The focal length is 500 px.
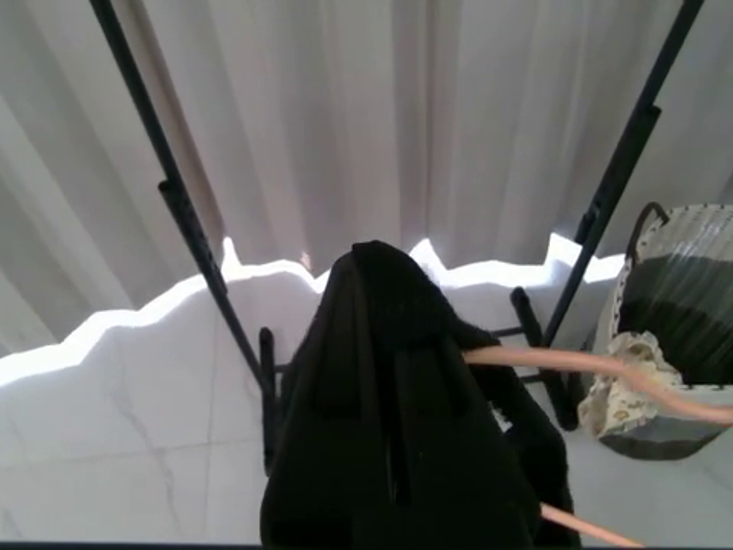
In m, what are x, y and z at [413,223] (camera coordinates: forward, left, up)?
(1.465, -0.132, 0.148)

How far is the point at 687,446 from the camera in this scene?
3.565 ft

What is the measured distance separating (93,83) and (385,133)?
65.0cm

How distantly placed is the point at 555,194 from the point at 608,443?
0.636 metres

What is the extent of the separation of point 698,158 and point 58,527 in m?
1.845

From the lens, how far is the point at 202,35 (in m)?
0.956

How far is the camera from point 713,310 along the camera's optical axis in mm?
1213

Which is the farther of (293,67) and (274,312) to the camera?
(274,312)

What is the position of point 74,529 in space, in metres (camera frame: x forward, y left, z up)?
(1.097, 0.687, -0.599)

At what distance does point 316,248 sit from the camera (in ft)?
4.863

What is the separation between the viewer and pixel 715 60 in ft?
3.705

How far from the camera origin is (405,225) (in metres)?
1.465

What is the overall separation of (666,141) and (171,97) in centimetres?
121.2

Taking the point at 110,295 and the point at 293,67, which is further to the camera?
the point at 110,295

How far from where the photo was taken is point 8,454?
1206mm

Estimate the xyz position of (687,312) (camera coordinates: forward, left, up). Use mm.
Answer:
(1243, -766, -90)

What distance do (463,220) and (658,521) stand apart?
0.830 m

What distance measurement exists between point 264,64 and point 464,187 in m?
0.595

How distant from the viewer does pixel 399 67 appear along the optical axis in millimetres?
1074

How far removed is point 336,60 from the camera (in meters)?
1.036
